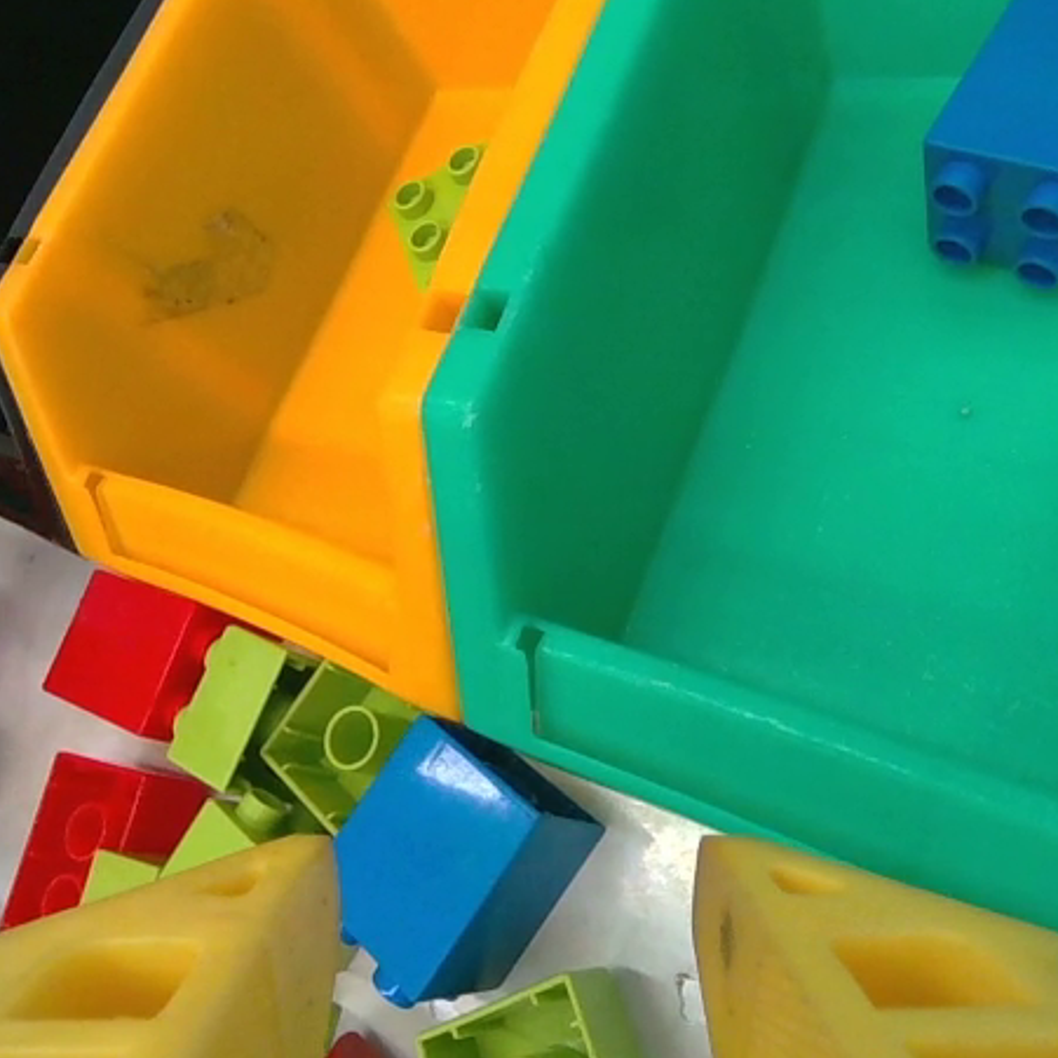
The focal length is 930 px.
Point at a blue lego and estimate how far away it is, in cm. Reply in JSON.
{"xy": [465, 866], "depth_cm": 16.0}
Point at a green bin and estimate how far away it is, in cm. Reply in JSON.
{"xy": [702, 714], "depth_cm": 13.8}
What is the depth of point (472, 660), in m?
0.155
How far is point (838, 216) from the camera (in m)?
0.202
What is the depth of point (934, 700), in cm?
16.1
